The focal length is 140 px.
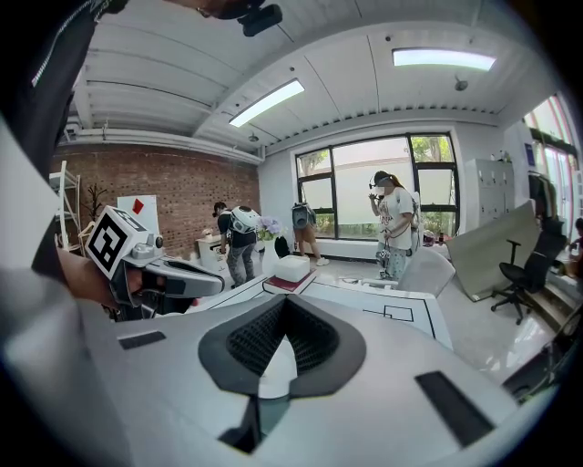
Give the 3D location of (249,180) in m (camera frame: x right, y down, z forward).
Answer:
(-1.136, -1.387, 3.613)

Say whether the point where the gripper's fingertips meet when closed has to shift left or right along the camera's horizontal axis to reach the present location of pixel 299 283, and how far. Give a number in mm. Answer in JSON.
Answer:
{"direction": "right", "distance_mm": 45}

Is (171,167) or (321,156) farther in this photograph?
(321,156)

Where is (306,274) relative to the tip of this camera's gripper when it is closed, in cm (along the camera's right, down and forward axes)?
(8.3, 15.0, 51.5)

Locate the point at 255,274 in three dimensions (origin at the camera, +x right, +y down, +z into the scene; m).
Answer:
(-0.572, 0.721, 2.184)

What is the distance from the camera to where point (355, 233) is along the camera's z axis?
2.888m

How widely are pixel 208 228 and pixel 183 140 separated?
5.791ft

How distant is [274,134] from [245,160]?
1.049 m

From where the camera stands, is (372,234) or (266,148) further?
(266,148)

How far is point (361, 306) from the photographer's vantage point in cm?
42.4

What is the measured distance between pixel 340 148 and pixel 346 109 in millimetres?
907

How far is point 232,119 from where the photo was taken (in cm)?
164.3

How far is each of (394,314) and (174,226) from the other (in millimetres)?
3089

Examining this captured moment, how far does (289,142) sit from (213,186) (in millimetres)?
2045

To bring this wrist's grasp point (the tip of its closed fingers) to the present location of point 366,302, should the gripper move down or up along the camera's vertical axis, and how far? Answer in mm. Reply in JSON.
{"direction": "down", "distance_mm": 214}

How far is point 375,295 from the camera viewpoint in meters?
0.466

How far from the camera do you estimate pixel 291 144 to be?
2984 mm

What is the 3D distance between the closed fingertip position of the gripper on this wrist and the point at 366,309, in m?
0.461

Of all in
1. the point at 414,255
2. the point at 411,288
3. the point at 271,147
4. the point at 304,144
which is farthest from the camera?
the point at 271,147

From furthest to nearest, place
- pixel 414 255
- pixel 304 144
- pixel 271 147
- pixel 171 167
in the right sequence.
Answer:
pixel 271 147
pixel 304 144
pixel 171 167
pixel 414 255

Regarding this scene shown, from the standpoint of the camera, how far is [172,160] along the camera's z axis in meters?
1.996

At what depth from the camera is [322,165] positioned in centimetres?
307.9

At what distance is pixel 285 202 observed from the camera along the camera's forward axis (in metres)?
3.415

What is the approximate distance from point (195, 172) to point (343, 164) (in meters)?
3.194

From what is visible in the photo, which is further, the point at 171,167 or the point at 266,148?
the point at 266,148

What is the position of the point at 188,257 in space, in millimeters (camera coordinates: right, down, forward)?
(-2017, 541, 2346)

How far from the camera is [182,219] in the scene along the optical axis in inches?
89.03
